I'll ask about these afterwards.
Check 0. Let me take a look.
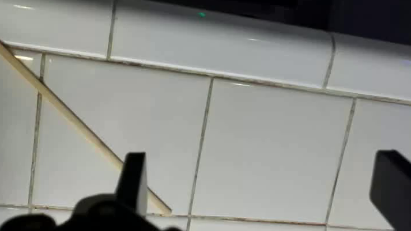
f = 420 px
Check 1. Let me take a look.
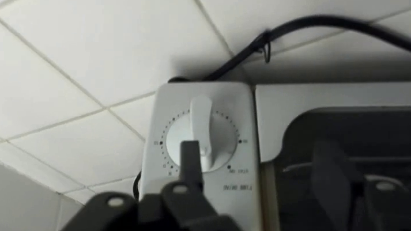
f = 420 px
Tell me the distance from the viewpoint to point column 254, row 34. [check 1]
Its depth is about 0.255 m.
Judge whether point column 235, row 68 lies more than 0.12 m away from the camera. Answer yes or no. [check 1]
Yes.
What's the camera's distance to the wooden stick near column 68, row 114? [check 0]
That's 0.267 m.
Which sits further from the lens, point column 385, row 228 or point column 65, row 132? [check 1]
Point column 65, row 132 is deeper.
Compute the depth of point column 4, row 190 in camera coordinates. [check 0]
The depth is 0.269 m.
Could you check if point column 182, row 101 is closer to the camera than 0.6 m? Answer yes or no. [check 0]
Yes.
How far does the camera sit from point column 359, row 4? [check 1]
I'd estimate 0.238 m.
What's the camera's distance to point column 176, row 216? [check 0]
It's 0.303 m away.
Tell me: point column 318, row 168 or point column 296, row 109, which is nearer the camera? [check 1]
Point column 318, row 168 is closest.
